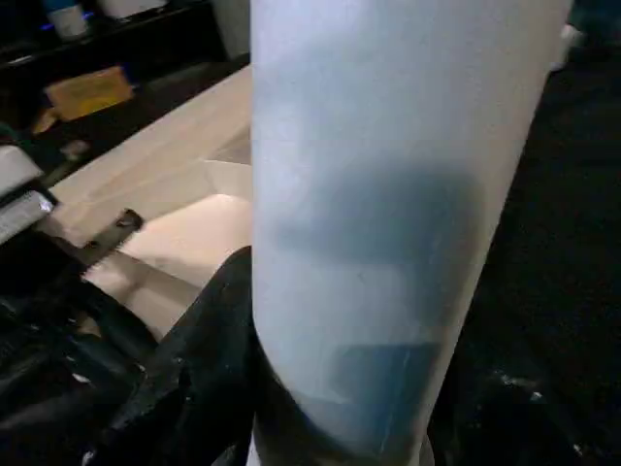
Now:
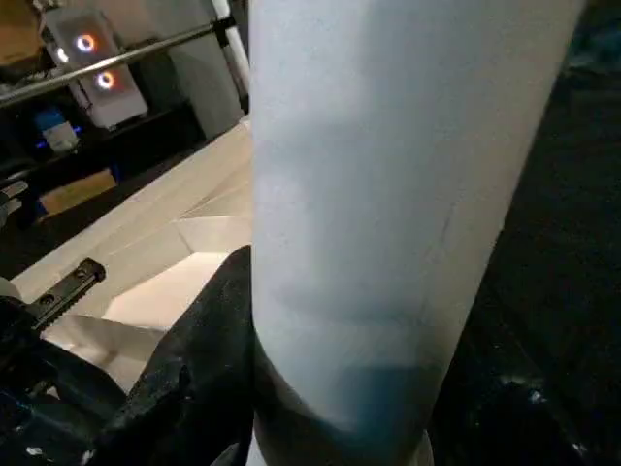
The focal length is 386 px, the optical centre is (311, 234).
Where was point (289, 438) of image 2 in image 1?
on the gripper
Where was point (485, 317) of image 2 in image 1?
on the gripper
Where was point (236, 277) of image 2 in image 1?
on the gripper
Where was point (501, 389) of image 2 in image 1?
on the gripper
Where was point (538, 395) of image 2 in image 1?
on the gripper
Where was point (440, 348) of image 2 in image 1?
on the gripper
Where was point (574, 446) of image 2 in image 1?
on the gripper
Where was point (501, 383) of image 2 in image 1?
on the gripper
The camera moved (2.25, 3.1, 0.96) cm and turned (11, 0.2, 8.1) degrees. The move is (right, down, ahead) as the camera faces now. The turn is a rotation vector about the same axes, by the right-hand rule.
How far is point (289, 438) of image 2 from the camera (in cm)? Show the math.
Match in image 1: it moves with the camera, so can't triangulate
Depth by eye ≈ 7.3 cm
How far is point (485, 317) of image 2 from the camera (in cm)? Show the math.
Match in image 1: it moves with the camera, so can't triangulate
Depth by eye ≈ 7.1 cm
